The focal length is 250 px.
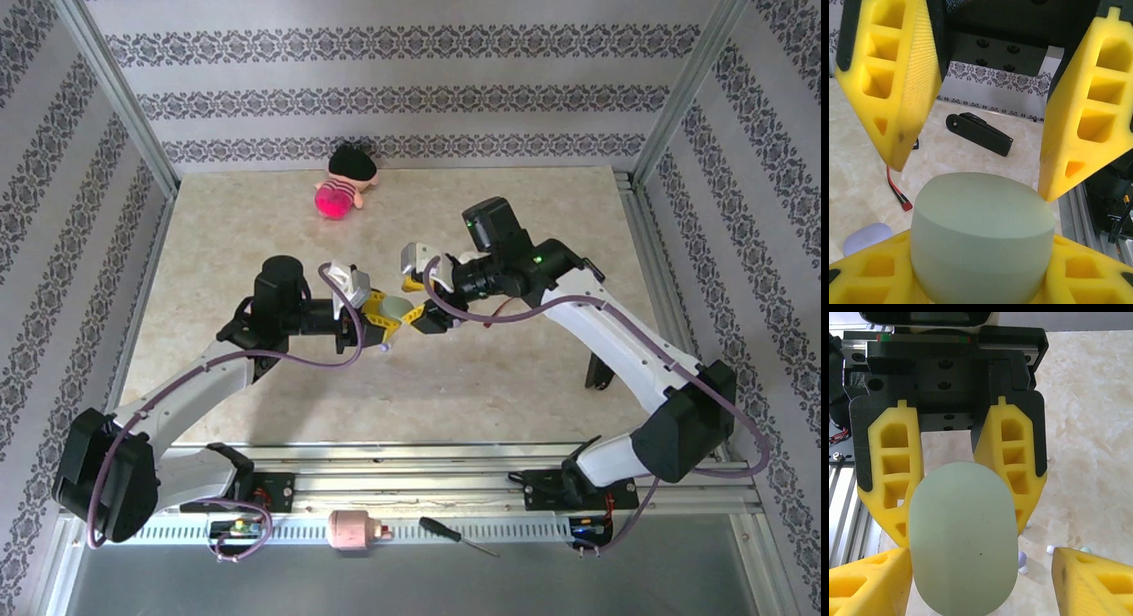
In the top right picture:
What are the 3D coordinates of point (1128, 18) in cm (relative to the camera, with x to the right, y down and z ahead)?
(4.7, -4.2, 7.9)

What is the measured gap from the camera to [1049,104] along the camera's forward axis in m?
0.12

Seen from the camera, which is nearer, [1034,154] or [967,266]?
[967,266]

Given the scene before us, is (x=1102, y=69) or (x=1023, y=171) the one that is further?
(x=1023, y=171)

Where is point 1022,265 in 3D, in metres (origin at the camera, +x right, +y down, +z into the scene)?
(0.010, 0.029, 0.063)

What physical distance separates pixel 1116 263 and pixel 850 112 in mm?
612

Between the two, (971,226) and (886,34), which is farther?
(886,34)

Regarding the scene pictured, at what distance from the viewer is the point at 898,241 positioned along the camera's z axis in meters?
0.08

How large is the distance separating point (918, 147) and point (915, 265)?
0.45 meters

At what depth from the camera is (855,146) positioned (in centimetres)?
47.6

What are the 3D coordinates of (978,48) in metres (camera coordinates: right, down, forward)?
(-0.001, -0.055, 0.132)

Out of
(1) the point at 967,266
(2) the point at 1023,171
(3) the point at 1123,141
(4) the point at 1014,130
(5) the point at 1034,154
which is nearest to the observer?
(1) the point at 967,266

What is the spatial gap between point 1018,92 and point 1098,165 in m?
0.66

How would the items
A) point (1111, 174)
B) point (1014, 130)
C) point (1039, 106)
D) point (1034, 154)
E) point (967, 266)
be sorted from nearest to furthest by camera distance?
point (967, 266), point (1111, 174), point (1034, 154), point (1014, 130), point (1039, 106)

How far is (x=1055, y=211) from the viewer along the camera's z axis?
42.9cm

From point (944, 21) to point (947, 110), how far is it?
0.53 metres

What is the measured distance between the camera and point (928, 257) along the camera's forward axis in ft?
0.21

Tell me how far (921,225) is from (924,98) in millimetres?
61

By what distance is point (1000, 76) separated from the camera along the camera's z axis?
27.39 inches

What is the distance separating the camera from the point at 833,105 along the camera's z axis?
575 millimetres

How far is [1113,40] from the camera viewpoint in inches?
3.16

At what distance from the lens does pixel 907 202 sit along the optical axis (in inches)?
15.17

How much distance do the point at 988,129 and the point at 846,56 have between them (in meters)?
0.45
